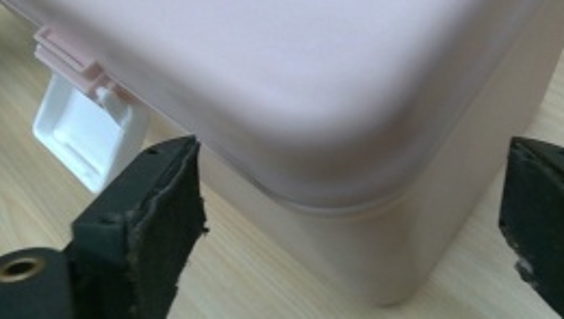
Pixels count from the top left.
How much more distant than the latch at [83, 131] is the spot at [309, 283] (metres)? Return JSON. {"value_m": 0.067}
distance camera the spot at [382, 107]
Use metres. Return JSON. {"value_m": 0.090}
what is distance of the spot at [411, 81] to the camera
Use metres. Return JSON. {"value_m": 0.091}
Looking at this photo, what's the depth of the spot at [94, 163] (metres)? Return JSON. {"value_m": 0.147}
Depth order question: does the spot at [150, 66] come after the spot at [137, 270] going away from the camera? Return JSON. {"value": true}
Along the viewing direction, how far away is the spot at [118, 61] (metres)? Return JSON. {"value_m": 0.124}
